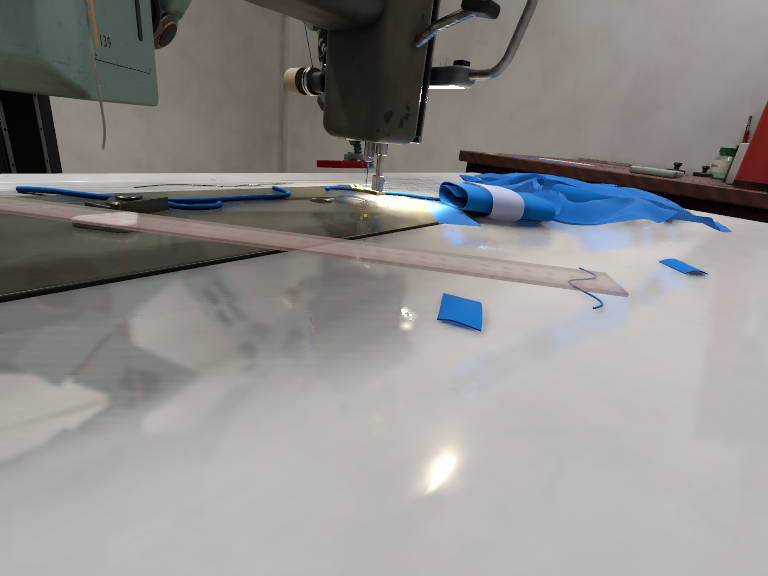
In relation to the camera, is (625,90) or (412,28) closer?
(412,28)

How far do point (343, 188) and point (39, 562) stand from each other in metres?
0.419

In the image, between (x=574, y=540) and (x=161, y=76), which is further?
(x=161, y=76)

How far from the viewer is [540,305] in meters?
0.196

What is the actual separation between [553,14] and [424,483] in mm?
2368

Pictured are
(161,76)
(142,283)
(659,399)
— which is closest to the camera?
(659,399)

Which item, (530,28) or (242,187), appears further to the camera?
(530,28)

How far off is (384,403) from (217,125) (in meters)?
3.256

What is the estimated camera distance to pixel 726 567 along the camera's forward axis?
78mm

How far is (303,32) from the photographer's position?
9.598 feet

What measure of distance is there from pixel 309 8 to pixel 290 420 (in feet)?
0.896

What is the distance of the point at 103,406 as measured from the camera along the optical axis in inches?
3.90

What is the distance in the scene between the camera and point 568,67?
6.207ft

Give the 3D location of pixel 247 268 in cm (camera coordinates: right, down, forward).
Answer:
(-6.7, -1.0, 19.8)

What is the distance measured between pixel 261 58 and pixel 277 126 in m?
0.483

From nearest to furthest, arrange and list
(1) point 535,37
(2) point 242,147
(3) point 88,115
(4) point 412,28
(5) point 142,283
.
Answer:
(5) point 142,283
(4) point 412,28
(1) point 535,37
(3) point 88,115
(2) point 242,147

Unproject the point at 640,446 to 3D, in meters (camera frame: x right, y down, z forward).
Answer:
(0.069, 0.043, 0.108)

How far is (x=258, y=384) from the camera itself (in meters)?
0.114

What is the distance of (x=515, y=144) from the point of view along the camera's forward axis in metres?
2.124

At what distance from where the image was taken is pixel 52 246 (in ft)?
0.624

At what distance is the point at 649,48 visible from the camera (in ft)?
5.533

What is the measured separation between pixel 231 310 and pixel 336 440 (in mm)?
79

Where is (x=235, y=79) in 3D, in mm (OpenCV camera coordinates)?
(-1066, -1497, 2884)
